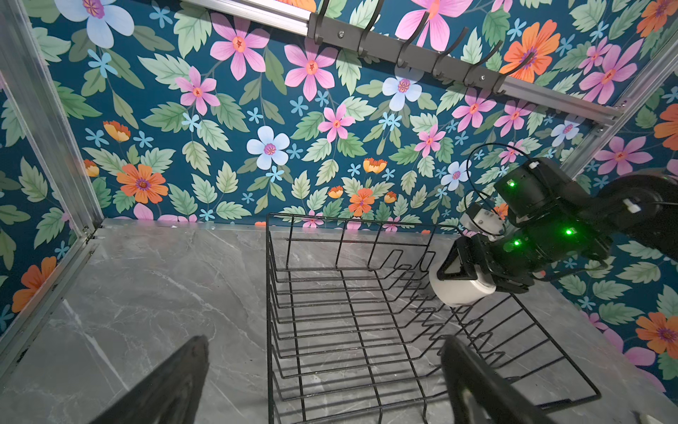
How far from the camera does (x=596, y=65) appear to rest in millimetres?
520

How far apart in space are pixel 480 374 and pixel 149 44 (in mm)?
522

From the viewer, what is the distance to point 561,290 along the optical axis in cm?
70.6

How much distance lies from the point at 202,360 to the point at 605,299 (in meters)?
0.960

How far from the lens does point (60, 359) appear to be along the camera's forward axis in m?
0.307

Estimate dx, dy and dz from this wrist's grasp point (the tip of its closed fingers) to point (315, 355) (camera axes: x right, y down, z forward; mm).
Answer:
(-15, 163, 291)

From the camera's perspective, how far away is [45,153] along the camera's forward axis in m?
0.396

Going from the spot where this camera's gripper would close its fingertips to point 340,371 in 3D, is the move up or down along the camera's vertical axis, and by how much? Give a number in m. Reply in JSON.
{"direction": "down", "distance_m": 0.182}

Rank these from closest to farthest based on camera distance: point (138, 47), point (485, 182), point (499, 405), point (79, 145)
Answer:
point (499, 405)
point (138, 47)
point (79, 145)
point (485, 182)

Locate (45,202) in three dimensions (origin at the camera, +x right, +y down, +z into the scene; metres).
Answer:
(-0.493, -0.021, 0.415)

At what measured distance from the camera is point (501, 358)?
0.459 metres

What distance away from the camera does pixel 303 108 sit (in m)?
0.467

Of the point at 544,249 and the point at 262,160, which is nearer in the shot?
the point at 544,249

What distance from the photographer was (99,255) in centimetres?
42.7

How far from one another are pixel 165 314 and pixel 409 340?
425 millimetres

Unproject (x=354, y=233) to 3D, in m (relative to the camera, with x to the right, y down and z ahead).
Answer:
(0.079, 0.049, 0.651)

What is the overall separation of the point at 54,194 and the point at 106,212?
87 millimetres

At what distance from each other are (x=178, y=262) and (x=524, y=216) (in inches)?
22.70

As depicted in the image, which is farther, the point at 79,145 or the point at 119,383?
the point at 79,145

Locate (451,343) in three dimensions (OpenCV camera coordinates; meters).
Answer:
(0.046, 0.044, 0.087)

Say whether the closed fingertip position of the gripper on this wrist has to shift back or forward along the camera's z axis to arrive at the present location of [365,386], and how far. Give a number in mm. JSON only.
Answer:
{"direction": "forward", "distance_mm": 271}

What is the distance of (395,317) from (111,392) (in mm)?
446

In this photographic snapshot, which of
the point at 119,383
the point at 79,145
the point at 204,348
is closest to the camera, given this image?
the point at 204,348

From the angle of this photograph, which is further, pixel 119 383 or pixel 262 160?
pixel 262 160

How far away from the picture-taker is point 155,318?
370 mm

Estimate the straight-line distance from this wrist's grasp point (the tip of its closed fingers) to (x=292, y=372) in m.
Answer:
0.320

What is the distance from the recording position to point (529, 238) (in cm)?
32.3
